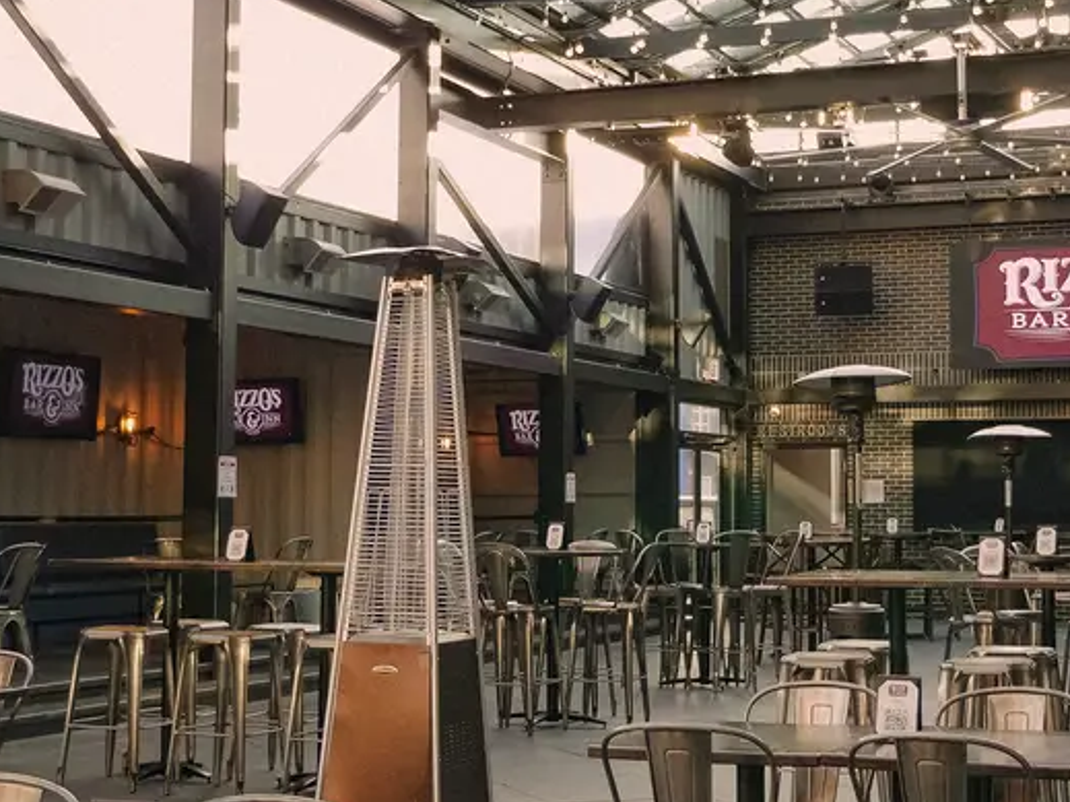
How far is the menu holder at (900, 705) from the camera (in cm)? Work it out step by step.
Endpoints: (898, 676), (898, 734)
Physical span ≈ 14.9 cm
Span in pixels = 734 − 676 = 58 px
Focal length ≈ 1750 px
Depth = focal length × physical span ÷ span in pixels = 1750 × 14.9 ÷ 58 = 449.6 cm
